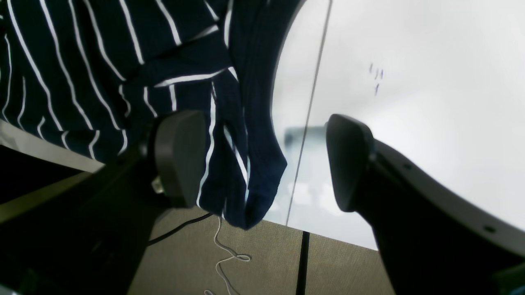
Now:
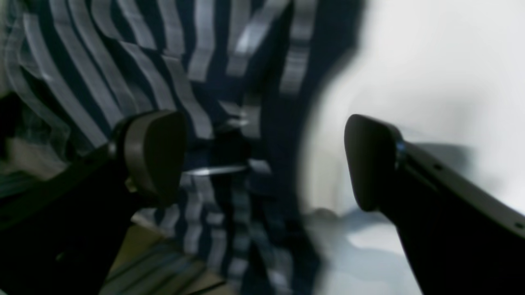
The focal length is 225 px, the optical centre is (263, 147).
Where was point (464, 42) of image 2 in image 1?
[430, 25]
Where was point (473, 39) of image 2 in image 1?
[435, 24]
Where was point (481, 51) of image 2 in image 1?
[438, 33]
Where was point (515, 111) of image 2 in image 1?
[450, 78]
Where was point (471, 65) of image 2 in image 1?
[431, 42]
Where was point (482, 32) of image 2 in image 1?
[441, 20]
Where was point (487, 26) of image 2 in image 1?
[445, 16]
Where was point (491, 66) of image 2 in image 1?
[442, 45]
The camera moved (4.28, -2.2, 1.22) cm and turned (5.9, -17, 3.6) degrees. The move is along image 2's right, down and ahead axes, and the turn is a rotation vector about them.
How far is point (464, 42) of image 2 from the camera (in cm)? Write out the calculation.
In image 1: (430, 25)
Lens distortion: small
Corrected for the turn = (430, 25) rotated by (-5.9, 17, -3.6) degrees = (539, 5)
Disparity in x = 539 - 464 = 75 px
Pixels from centre = 539 - 263 = 276 px
Depth = (focal length * move right - pixels from centre * move ahead) / disparity = (225 * 4.28 - 276 * 1.22) / 75 = (963 - 336.72) / 75 = 626.28 / 75 = 8.4 cm
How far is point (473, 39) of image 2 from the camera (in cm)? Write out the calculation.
In image 1: (435, 24)
Lens distortion: small
Corrected for the turn = (435, 24) rotated by (-5.9, 17, -3.6) degrees = (547, 2)
Disparity in x = 547 - 473 = 74 px
Pixels from centre = 547 - 263 = 284 px
Depth = (focal length * move right - pixels from centre * move ahead) / disparity = (225 * 4.28 - 284 * 1.22) / 74 = (963 - 346.48) / 74 = 616.52 / 74 = 8.3 cm
